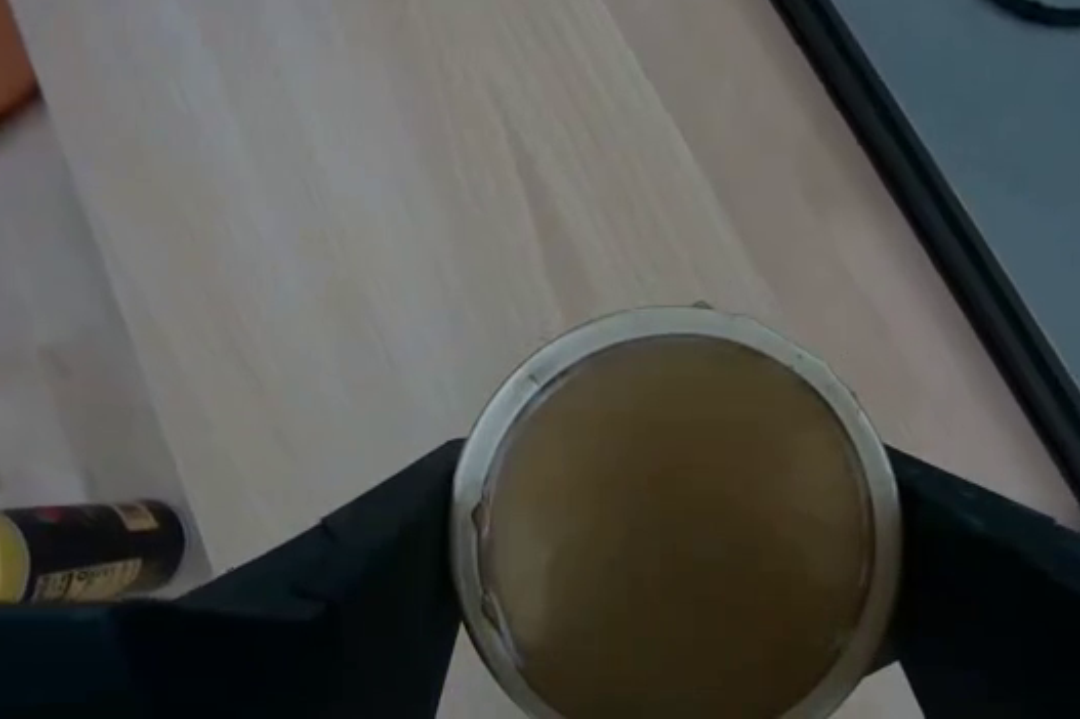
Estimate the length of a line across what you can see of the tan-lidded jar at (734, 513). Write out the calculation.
True span ≈ 5.7 cm
Opposite edges: (453, 513), (896, 513)
Apparent span = 896 - 453 = 443 px
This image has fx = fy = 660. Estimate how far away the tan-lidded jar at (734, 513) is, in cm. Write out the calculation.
Distance from the camera = focal length * true span / apparent span = 660 * 5.7 / 443 = 8.5 cm
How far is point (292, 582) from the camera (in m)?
0.06
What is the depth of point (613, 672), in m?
0.08
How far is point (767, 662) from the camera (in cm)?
8.3
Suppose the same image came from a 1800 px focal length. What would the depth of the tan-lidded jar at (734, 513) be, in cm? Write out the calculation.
Distance from the camera = focal length * true span / apparent span = 1800 * 5.7 / 443 = 23.2 cm
